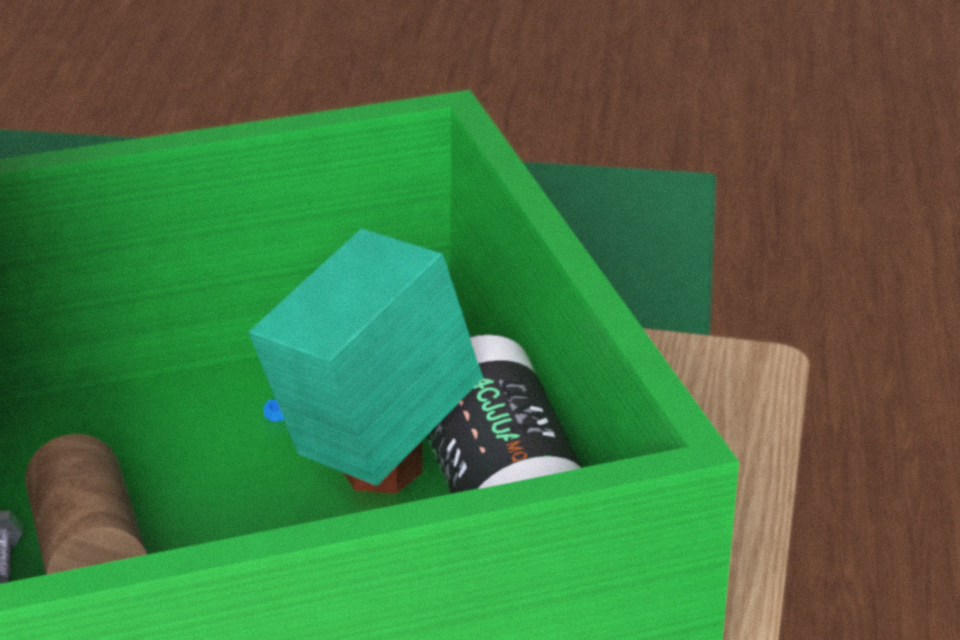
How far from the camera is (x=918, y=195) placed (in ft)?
9.259

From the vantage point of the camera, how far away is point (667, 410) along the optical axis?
795 mm

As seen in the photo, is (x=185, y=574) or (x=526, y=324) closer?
(x=185, y=574)

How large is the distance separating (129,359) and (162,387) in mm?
20

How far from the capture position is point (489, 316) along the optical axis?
3.247 ft

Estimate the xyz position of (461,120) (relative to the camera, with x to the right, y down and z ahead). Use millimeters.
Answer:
(-8, -90, 981)

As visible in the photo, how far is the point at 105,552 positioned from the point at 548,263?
214mm

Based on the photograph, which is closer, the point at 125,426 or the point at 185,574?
the point at 185,574

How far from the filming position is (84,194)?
95.4 centimetres

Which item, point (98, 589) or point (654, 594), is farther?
point (654, 594)

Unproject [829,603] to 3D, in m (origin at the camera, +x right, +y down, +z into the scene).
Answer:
(0.344, 0.279, 2.144)

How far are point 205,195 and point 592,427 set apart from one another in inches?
8.61

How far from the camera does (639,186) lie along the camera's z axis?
117.8 centimetres

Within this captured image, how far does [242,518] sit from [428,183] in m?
0.186

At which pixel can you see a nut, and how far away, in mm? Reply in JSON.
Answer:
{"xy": [273, 411], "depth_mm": 983}

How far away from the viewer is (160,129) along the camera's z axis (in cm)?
295.2

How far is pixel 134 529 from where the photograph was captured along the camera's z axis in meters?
0.843

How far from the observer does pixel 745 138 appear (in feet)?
9.669
